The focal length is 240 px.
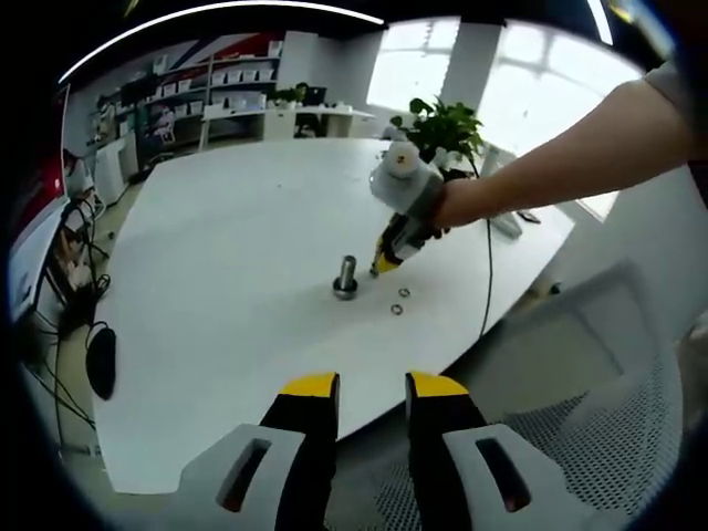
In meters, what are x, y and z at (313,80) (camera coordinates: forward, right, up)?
(3.689, -1.209, 4.046)

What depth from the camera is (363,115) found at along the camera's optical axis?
279.0 cm

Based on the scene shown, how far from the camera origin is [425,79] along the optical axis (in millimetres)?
2505

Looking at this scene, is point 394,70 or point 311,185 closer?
point 311,185

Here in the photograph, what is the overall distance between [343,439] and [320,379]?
0.561ft

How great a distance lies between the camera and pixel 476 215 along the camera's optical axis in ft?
0.812

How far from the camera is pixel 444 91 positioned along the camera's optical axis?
2.309 meters

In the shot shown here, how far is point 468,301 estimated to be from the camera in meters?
0.398

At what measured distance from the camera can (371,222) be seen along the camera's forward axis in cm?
52.3

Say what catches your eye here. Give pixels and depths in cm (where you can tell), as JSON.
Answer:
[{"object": "mesh chair", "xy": [596, 408]}, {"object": "potted plant", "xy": [441, 126], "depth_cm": 80.7}, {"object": "black mouse", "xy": [101, 362]}, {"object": "cable", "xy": [490, 261]}, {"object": "white table", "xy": [221, 277], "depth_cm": 32.4}, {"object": "metal threaded stud", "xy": [345, 277], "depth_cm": 32.6}]

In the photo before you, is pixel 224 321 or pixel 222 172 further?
pixel 222 172

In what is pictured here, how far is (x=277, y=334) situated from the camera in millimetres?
280

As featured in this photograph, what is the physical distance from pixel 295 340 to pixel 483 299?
0.341m

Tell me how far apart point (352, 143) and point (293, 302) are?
3.529 feet

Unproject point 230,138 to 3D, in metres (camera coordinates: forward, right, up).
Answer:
(3.517, -2.771, 2.602)

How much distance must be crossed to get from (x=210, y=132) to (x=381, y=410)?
5444mm

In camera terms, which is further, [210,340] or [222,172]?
[222,172]

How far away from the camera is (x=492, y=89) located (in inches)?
71.73
